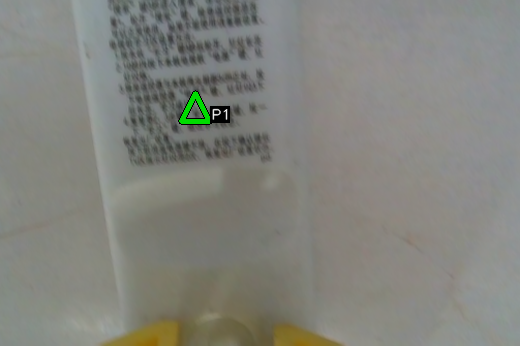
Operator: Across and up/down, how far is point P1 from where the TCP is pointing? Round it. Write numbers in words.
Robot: left one centimetre; up five centimetres
